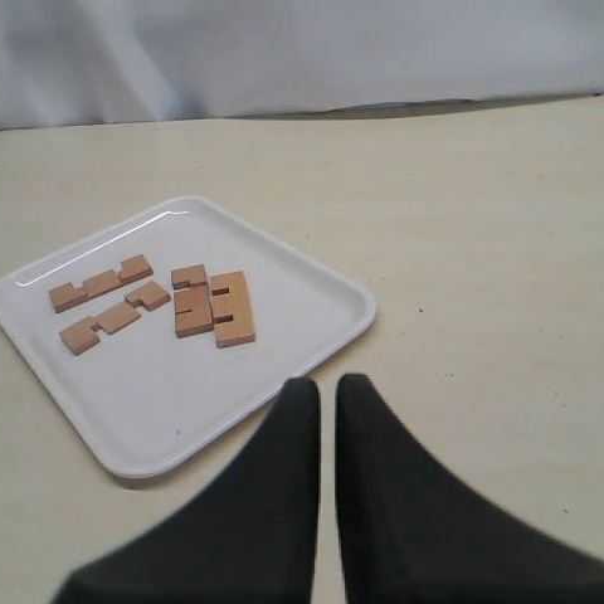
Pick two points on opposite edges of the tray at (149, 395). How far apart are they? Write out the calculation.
Physical size: about 19.7 cm
Opposite edges: (54, 397), (275, 239)
Size in the image = sqrt((275 - 54)^2 + (397 - 239)^2) = 272 px
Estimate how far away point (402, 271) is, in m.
0.450
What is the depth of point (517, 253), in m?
0.450
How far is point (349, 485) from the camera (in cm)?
9.2
